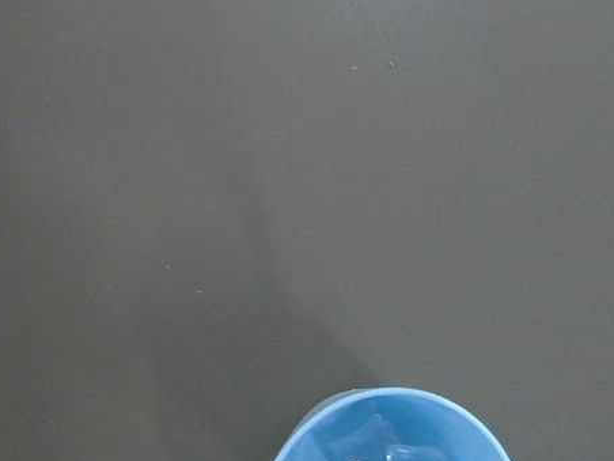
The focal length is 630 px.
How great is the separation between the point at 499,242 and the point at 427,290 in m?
0.04

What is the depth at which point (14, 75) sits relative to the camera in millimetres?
274

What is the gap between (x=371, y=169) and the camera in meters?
0.27

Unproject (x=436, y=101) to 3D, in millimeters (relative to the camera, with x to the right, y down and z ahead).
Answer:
(58, -58, 279)

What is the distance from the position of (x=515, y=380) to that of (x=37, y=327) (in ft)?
0.64

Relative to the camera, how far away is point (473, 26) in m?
0.28

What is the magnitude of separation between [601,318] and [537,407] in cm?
4.8

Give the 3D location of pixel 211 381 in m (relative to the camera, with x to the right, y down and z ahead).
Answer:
(-0.038, 0.060, 0.260)

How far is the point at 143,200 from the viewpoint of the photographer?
0.27 m

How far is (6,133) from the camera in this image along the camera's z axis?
27.1 cm

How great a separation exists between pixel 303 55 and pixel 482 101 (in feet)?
0.28

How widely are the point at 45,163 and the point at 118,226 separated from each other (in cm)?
4.0

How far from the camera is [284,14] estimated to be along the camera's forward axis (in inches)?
11.09

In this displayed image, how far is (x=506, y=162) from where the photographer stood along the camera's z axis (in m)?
0.28

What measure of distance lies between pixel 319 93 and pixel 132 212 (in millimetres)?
95

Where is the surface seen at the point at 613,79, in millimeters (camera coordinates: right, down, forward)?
(143, -71, 283)

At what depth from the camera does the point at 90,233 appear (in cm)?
26.6

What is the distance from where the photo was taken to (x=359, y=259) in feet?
0.88
